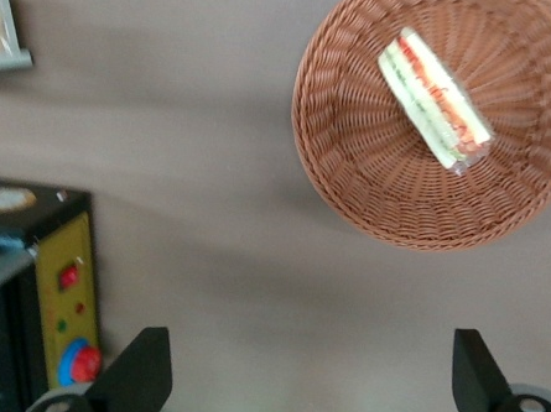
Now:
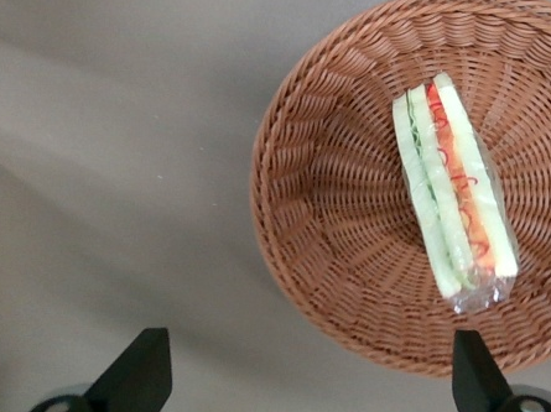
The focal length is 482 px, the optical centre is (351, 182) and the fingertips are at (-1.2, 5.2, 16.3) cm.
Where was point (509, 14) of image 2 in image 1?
out of view
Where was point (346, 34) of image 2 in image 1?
[331, 21]
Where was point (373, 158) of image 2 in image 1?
[376, 104]
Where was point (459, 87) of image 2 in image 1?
[421, 33]
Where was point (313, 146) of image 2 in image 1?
[332, 108]
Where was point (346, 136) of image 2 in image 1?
[352, 94]
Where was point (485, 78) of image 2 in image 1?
[437, 21]
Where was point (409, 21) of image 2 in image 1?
out of view
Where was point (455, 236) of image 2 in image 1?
[443, 127]
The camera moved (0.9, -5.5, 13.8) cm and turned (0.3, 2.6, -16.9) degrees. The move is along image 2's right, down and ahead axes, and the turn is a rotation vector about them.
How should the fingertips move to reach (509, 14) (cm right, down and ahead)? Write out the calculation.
In image 1: out of view, so can't triangulate
Estimated depth: about 29.9 cm
Right of the camera = (x - centre x) * depth / focal length = (509 - 351) * 29.9 / 482 = 9.8 cm
Down from the camera = (y - centre y) * depth / focal length = (14 - 182) * 29.9 / 482 = -10.4 cm
From the fingertips = (right, down, depth) - fingertips = (9.8, -10.4, 29.9) - (-1.2, 5.2, 16.3) = (11.0, -15.6, 13.6) cm
Would the fingertips close on that exact spot? no
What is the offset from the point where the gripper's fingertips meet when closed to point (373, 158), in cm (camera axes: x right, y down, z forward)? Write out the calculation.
In image 1: (376, 104)
Lens distortion: small
With the camera's turn undone = (376, 104) rotated by (-0.3, -2.6, 16.9) degrees = (376, 114)
Disparity in y = 114 - 158 = -44 px
Pixels from centre = 114 - 182 = -68 px
Depth = (focal length * move down - pixels from centre * move ahead) / disparity = (482 * (-5.5) - (-68) * 13.8) / (-44) = (-2651 - (-938.4)) / (-44) = -1712.6 / (-44) = 38.9 cm
Right of the camera = (x - centre x) * depth / focal length = (373 - 351) * 38.9 / 482 = 1.8 cm
Down from the camera = (y - centre y) * depth / focal length = (158 - 182) * 38.9 / 482 = -1.9 cm
From the fingertips = (right, down, depth) - fingertips = (1.8, -1.9, 38.9) - (-1.2, 5.2, 16.3) = (3.0, -7.1, 22.6) cm
Would the fingertips close on that exact spot? no
